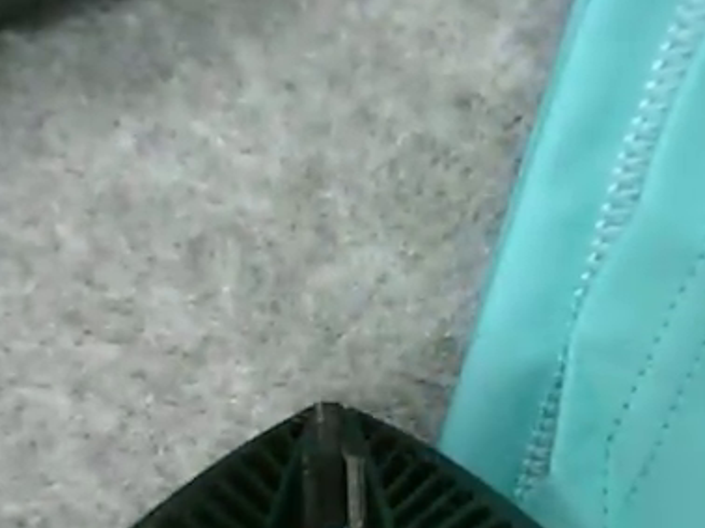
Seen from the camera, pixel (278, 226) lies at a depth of 0.118 meters.
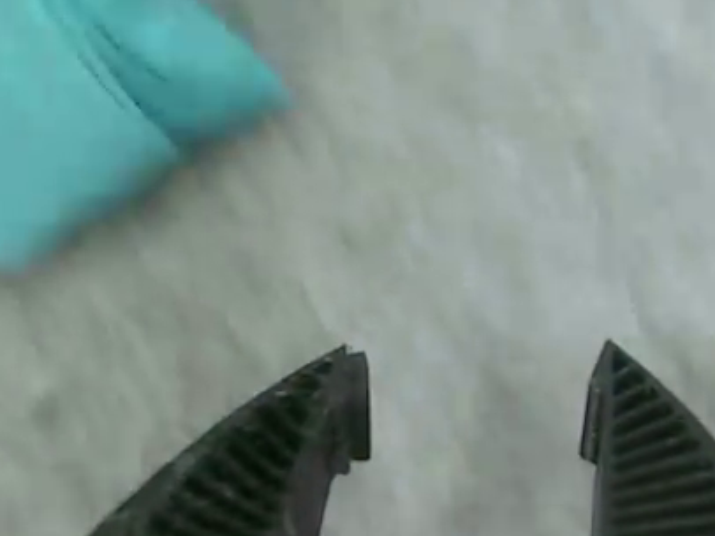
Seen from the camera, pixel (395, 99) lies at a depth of 0.156 meters.
